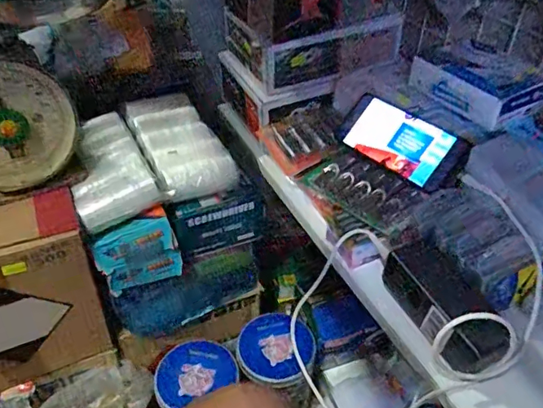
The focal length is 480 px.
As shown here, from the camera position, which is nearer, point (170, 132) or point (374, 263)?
point (374, 263)

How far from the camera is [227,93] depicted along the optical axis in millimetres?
796

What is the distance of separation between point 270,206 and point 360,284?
0.157 meters

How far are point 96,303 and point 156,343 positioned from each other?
0.427 feet

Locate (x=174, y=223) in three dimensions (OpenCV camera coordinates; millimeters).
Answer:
(-117, 23, 583)

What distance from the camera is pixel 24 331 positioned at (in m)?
0.552

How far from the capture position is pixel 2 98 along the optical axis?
1.616 feet

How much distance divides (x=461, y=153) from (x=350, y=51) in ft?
0.768

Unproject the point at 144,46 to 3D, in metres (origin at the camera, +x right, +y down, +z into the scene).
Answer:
(-0.202, -0.250, 0.766)

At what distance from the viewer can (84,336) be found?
60.3 centimetres

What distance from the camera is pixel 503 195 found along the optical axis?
51.9cm

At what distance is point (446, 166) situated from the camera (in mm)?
557

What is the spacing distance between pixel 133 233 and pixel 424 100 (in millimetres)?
397

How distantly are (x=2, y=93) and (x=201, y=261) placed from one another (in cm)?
30.4

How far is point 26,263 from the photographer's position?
50.3 cm

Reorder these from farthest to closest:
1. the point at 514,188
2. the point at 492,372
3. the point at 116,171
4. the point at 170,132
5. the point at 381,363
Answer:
the point at 381,363
the point at 170,132
the point at 116,171
the point at 514,188
the point at 492,372

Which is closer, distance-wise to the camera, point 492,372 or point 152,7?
point 492,372

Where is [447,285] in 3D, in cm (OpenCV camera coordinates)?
(17.8, 8.2, 48.9)

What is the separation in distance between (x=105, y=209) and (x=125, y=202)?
2.3cm

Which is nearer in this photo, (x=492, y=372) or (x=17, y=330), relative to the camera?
(x=492, y=372)

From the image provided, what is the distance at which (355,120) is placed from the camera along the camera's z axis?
636 millimetres

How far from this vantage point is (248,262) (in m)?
0.683

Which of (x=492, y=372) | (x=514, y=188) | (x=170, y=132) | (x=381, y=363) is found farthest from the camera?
(x=381, y=363)
